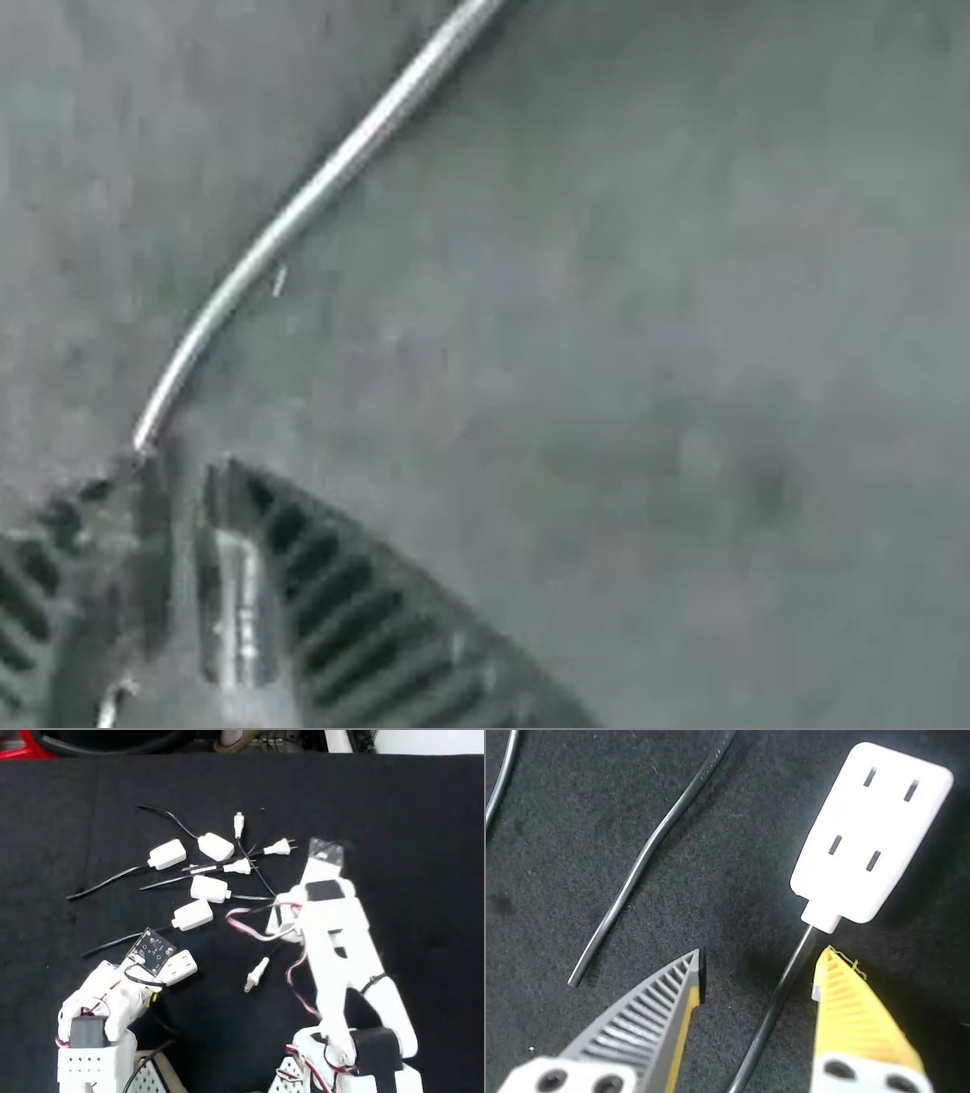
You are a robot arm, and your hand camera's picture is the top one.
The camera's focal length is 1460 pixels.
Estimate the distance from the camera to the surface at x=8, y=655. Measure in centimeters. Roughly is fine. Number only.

10

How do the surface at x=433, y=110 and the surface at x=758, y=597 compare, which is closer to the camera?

surface at x=433, y=110

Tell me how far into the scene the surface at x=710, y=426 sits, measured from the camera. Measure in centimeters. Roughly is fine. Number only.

17

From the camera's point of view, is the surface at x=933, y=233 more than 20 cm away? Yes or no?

No

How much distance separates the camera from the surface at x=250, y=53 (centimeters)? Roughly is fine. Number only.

15

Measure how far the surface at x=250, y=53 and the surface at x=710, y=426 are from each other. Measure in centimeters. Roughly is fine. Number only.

7

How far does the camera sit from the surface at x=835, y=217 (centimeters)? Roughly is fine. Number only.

16

